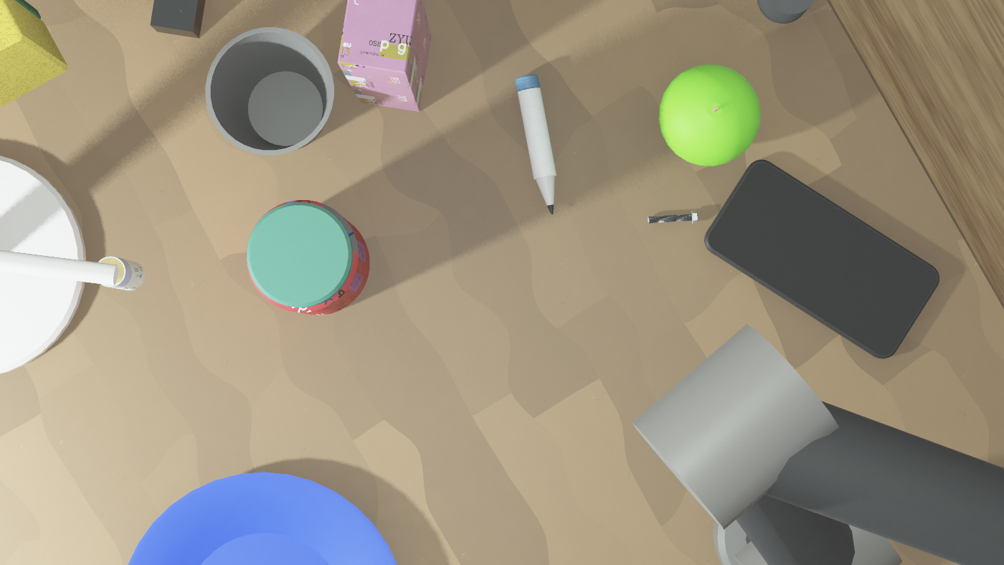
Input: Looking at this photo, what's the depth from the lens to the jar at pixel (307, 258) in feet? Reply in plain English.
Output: The jar at pixel (307, 258) sits about 3.9 feet away.
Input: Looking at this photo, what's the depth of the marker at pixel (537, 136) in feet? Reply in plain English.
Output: The marker at pixel (537, 136) sits about 4.2 feet away.
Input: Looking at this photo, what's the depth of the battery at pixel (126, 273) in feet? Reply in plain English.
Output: The battery at pixel (126, 273) sits about 3.1 feet away.
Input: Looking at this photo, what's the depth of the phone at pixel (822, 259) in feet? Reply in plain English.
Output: The phone at pixel (822, 259) sits about 4.2 feet away.
